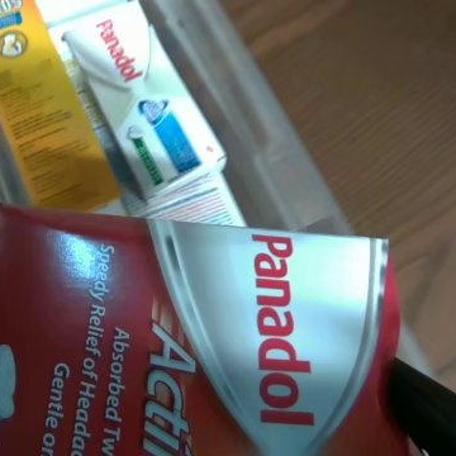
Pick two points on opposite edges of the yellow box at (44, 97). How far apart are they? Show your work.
Actual size ≈ 3.7 cm
Opposite edges: (1, 116), (72, 86)
Apparent size = √((72 − 1)² + (116 − 86)²) = 77 px
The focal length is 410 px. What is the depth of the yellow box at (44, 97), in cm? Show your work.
Distance from the camera = focal length × actual size / apparent size = 410 × 3.7 / 77 = 19.7 cm
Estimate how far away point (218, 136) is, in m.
0.29
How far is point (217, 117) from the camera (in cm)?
29.8
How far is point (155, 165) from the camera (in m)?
0.23
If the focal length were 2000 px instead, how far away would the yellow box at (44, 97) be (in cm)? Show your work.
Distance from the camera = focal length × actual size / apparent size = 2000 × 3.7 / 77 = 96.1 cm
